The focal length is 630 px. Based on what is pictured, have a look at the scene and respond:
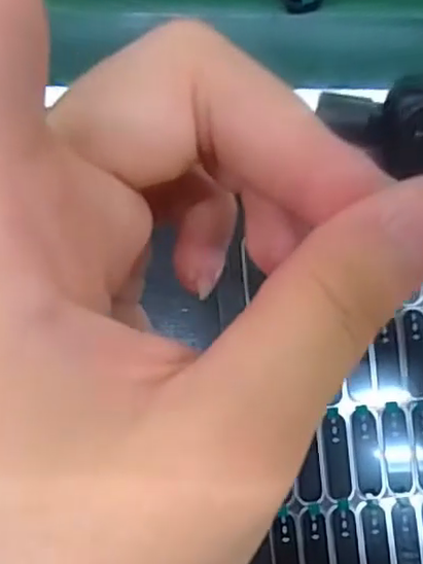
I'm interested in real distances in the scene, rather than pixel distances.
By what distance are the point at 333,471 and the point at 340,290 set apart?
20.5cm

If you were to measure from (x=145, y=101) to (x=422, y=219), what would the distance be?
4.1 centimetres

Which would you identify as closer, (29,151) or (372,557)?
(29,151)

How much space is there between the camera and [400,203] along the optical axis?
0.286 feet

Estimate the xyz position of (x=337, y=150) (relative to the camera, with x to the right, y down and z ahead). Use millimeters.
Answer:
(18, -19, 96)

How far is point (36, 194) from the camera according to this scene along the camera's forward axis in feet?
0.244

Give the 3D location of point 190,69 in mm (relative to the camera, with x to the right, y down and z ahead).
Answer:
(-3, -29, 92)

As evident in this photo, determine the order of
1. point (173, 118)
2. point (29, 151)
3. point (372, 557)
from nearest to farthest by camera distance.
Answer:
1. point (29, 151)
2. point (173, 118)
3. point (372, 557)

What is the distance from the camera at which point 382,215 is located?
0.286 ft

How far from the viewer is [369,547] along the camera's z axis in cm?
26.2

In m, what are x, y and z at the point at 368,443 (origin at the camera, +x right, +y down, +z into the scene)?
(0.069, 0.071, 0.269)

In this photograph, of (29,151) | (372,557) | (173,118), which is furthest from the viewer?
(372,557)

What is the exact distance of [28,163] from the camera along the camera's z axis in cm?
7.4

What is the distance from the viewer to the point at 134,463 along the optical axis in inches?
2.99

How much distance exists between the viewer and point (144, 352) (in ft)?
0.272

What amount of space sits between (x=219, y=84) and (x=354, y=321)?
0.038m

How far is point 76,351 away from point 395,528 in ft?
0.757

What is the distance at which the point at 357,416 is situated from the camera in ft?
0.894

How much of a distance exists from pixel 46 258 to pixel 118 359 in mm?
15

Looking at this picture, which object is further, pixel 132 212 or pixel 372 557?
pixel 372 557

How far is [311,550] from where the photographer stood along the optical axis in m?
0.263

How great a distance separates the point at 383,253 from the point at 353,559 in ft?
0.714
